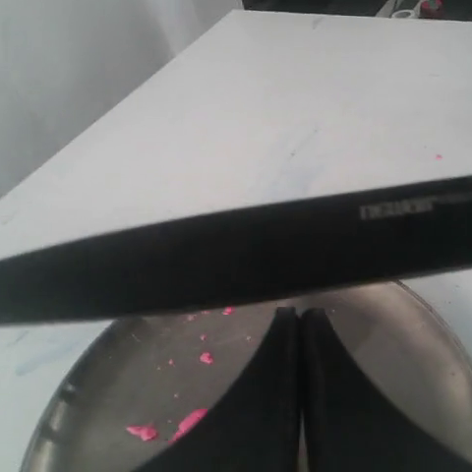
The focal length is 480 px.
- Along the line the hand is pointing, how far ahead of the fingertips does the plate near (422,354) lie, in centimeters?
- 13.8 centimeters.
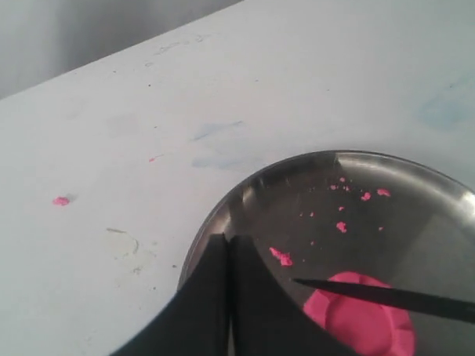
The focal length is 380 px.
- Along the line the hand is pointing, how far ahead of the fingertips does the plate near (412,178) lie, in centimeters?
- 19.2 centimeters.
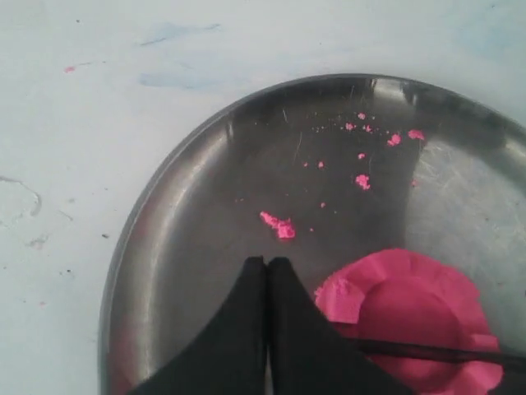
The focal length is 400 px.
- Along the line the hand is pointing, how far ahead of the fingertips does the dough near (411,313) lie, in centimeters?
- 2.6 centimeters.
